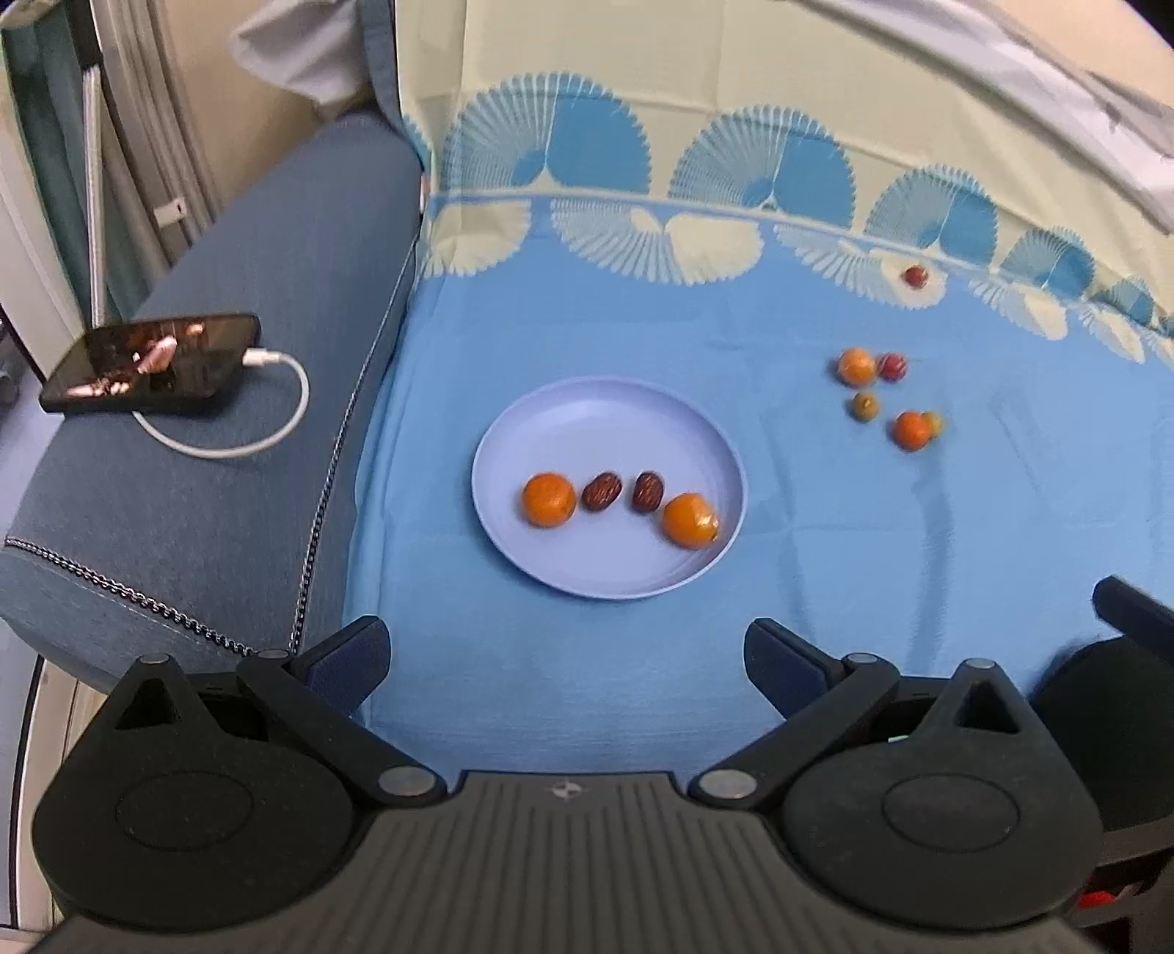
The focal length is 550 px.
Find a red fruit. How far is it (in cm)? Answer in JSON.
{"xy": [890, 365], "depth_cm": 48.8}
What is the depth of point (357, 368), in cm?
42.1
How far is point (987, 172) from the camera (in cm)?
54.8
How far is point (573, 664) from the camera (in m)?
0.33
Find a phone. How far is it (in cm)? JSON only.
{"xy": [169, 365], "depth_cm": 24.9}
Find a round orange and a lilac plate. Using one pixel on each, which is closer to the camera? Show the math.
Round orange: at (548, 494), depth ~ 37.5 cm
Lilac plate: at (580, 428), depth ~ 44.0 cm
Depths: 37.5 < 44.0
Closer: round orange
